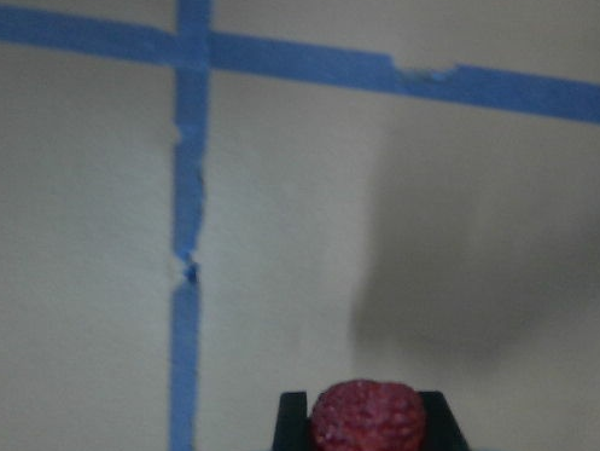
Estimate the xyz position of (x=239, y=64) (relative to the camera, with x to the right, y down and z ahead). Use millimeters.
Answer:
(-17, -45, 158)

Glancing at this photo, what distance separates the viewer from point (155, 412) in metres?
0.203

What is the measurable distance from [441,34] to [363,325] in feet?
0.287

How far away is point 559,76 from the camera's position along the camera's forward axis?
0.140 m

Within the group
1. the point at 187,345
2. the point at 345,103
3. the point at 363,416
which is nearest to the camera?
the point at 363,416

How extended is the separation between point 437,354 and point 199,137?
98 millimetres

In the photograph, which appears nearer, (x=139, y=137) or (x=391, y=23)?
(x=391, y=23)

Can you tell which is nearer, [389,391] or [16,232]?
[389,391]

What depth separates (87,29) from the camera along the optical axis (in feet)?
0.541

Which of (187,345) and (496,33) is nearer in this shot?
(496,33)

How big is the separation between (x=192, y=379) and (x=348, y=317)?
0.061 m

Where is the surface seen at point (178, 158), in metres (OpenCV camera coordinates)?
(-0.037, -0.020, 0.171)

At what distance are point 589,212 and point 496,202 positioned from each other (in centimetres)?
2.4

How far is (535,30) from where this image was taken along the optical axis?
0.138 meters

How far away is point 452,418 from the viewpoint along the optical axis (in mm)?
138

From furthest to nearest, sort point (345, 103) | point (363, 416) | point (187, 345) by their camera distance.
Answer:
point (187, 345)
point (345, 103)
point (363, 416)

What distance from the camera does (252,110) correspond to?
0.161 metres

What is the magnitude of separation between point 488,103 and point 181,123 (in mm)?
87

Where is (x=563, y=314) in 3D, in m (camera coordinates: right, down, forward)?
(0.076, 0.026, 0.158)

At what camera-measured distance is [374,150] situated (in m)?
0.156

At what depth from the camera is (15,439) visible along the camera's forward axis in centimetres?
22.3

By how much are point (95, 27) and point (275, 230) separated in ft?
0.258

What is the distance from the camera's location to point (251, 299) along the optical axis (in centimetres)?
17.9
